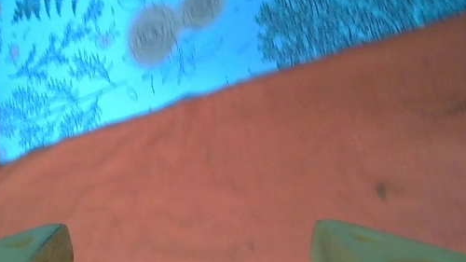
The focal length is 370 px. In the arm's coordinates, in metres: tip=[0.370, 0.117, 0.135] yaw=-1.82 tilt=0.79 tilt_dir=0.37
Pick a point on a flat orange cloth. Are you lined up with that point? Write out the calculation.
Flat orange cloth: at (259, 175)
Going straight down, the gripper lands at: (302, 199)
Error right in the picture ~ -0.023 m
Error up in the picture ~ 0.013 m
Picture right, in the arm's axes = (cos(yaw), sin(yaw)) = (cos(-1.82), sin(-1.82)) = (-0.247, -0.969)
Picture up, in the arm's axes = (-sin(yaw), cos(yaw)) = (0.969, -0.247)
Move = error right * picture right + error up * picture up = -0.023 * (-0.247, -0.969) + 0.013 * (0.969, -0.247) = (0.018, 0.019) m
New position = tip + move = (0.370, 0.117) + (0.018, 0.019) = (0.388, 0.136) m
Distance to move = sqrt(0.018**2 + 0.019**2) = 0.026 m
Lined up (within 0.02 m)? 0.026 >= 0.02, so no
